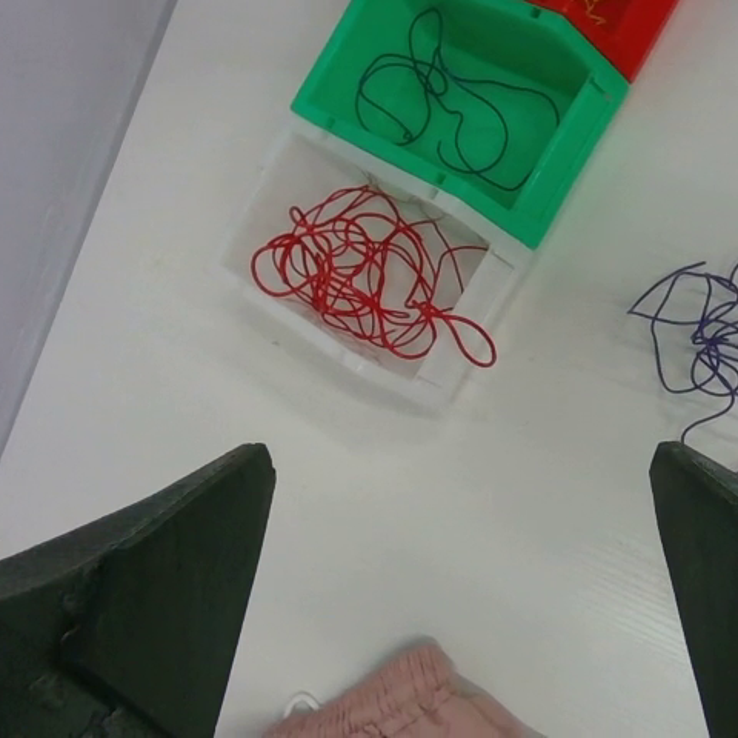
Prompt: From the tips of the fingers, how far forward along the approach axis is the green plastic bin at (518, 65)? Measure in millimetres. Tell me briefly.
Response: Roughly 365mm ahead of the tips.

Prompt: remaining gripper advance to the pink cloth at (411, 703)? Measure in millimetres. Tell me briefly.
Response: 22mm in the pointing direction.

Prompt: Identify whether the green plastic bin at (518, 65) is left or right of the gripper in the image. Tell me briefly.
Response: Right, no doubt.

Prompt: Please report the left/right offset of the pink cloth at (411, 703) from the gripper. Measure in millimetres. Answer in a sentence.
Response: It comes to 34mm left.

